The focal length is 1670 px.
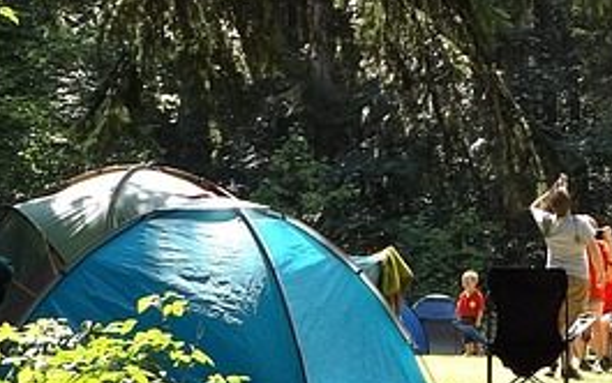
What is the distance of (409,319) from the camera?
61.8ft

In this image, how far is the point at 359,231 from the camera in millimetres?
32060

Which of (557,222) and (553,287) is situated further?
(557,222)

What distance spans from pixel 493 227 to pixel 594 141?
325 centimetres

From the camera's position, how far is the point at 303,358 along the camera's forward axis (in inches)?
343

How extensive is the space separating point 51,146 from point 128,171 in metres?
17.3

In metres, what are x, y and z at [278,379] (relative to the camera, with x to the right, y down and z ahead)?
(-0.14, 0.97, 8.71)

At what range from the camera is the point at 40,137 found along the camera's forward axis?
27745 millimetres

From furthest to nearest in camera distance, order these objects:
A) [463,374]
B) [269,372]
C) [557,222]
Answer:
[463,374]
[557,222]
[269,372]

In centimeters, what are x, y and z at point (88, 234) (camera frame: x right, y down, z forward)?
(-136, 27, 1066)

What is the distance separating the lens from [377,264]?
1568 cm

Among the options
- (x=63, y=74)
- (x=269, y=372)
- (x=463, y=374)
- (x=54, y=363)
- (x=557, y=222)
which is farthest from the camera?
(x=63, y=74)

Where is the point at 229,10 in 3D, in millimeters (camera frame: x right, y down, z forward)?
(-287, -684, 6336)

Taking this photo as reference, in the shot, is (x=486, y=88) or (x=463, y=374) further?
(x=463, y=374)

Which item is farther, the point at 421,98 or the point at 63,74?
the point at 63,74

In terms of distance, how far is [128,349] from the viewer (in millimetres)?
5410

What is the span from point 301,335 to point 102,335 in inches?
134

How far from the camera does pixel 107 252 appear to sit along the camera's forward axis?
9.16 meters

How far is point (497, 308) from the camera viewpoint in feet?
33.1

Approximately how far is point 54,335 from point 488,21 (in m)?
2.09

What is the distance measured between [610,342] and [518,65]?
20157 mm

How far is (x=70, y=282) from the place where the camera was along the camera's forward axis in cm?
910

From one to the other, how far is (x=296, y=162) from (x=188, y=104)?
2518 cm
